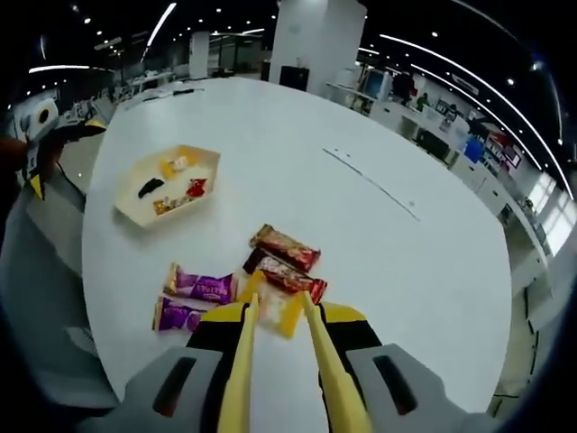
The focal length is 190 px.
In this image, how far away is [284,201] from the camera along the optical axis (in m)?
0.309

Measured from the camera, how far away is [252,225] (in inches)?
10.53

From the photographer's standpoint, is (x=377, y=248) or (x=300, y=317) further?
(x=377, y=248)

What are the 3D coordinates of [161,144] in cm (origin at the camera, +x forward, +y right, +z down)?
(39.8, -32.5, -20.0)

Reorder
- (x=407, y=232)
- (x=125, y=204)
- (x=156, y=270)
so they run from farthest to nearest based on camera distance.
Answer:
(x=407, y=232) → (x=125, y=204) → (x=156, y=270)

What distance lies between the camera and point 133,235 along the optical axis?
219 mm

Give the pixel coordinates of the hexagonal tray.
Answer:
(131,213)

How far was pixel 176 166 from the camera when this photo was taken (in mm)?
309

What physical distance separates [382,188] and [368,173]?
2.15 inches

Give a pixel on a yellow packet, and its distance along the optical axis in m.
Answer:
(282, 308), 0.183 m

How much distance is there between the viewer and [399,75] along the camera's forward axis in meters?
2.547

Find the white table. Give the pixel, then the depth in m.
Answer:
[297, 135], 0.502 m

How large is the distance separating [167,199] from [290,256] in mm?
212

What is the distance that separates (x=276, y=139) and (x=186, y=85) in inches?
51.82

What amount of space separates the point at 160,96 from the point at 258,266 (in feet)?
4.208

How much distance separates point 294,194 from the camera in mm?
325

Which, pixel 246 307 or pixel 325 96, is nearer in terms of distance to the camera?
pixel 246 307

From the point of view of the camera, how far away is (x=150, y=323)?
151 mm

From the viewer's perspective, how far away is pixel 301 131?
532mm

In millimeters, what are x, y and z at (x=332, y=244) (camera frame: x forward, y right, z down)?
(263, 66, 35)
